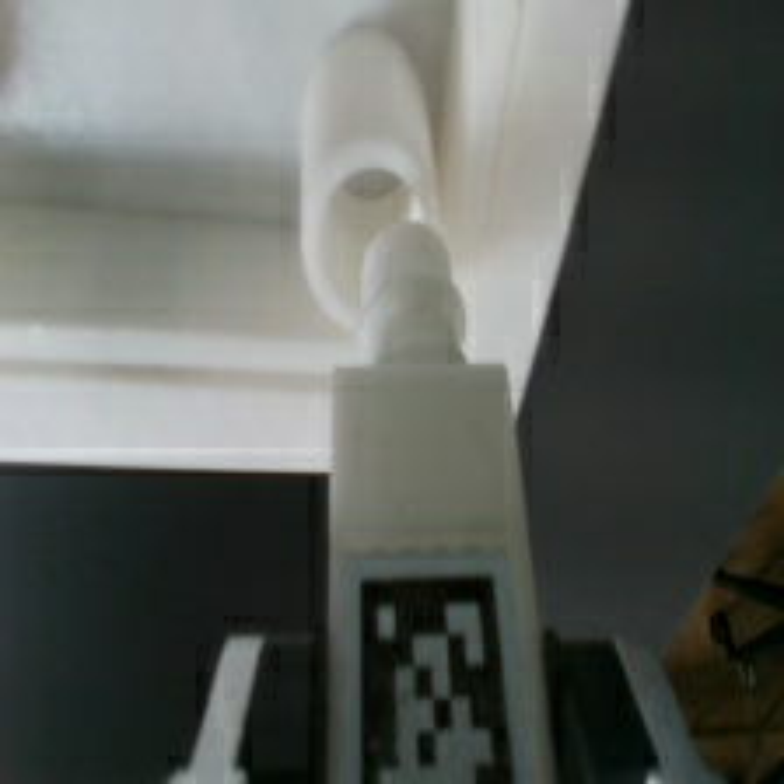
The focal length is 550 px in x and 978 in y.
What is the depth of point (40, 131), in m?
0.132
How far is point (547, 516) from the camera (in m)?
0.232
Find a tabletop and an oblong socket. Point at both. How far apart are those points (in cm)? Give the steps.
Tabletop: pixel (134, 575), depth ≈ 22.4 cm
Oblong socket: pixel (362, 148), depth ≈ 11.3 cm
Difference across the image ≈ 12.1 cm
Depth difference = 22.4 - 11.3 = 11.1 cm
Straight-line distance = sqrt(difference across the image^2 + depth difference^2) = sqrt(12.1^2 + 11.1^2) = 16.4 cm
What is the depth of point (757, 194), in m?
0.168
